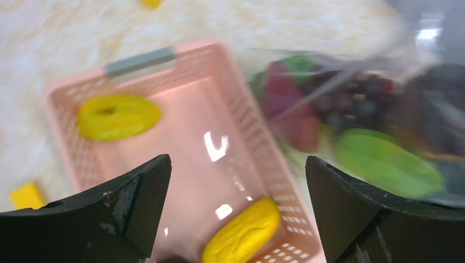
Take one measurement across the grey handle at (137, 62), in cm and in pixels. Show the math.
Actual size ≈ 8.2 cm
Edges: (104, 72), (176, 51)
Size in pixels = sqrt((176 - 104)^2 + (72 - 51)^2) = 75 px
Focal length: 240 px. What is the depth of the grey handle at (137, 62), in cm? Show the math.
Depth = focal length * actual size / size in pixels = 240 * 8.2 / 75 = 26.2 cm
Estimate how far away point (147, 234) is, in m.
0.115
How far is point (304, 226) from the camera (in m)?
0.288
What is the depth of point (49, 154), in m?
0.299
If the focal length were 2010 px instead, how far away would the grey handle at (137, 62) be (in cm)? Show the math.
Depth = focal length * actual size / size in pixels = 2010 * 8.2 / 75 = 219.8 cm
